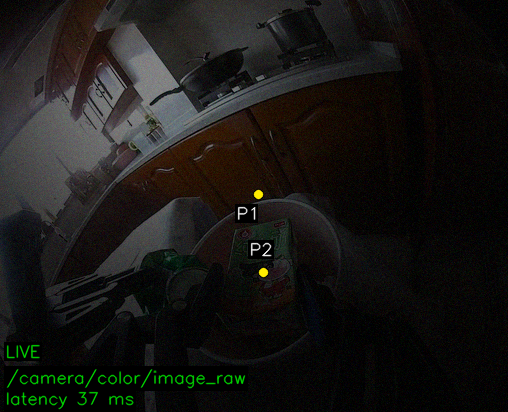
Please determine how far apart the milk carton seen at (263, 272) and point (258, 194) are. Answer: Roughly 737mm.
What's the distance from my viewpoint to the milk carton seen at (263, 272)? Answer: Roughly 112mm.
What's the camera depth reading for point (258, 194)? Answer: Roughly 838mm.
